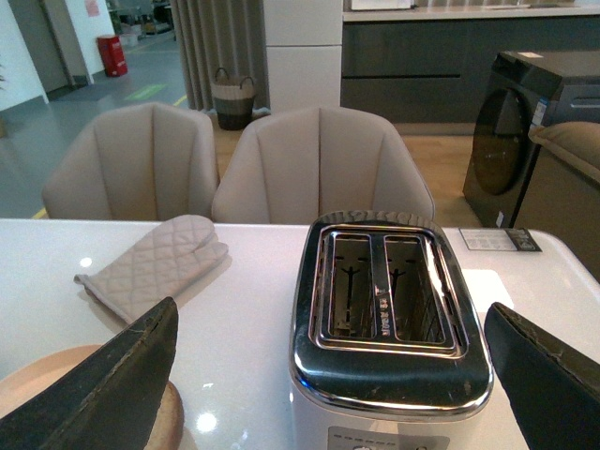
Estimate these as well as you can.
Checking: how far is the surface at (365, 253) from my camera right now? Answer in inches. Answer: 16.2 inches
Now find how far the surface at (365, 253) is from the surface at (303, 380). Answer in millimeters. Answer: 182 millimeters
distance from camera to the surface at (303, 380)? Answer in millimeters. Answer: 264 millimeters
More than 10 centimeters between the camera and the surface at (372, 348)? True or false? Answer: True
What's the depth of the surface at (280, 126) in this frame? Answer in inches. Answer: 34.1 inches
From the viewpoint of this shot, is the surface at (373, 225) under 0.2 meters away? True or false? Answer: False
